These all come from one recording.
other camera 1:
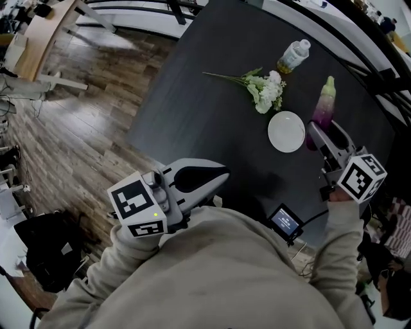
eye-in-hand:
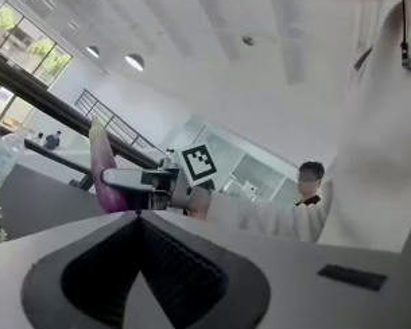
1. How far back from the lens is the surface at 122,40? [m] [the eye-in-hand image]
~5.03 m
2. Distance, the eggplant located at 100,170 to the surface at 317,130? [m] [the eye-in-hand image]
~4.02 m
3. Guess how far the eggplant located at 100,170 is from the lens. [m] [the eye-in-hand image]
~0.29 m
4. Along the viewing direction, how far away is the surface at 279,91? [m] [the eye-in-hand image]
~4.06 m
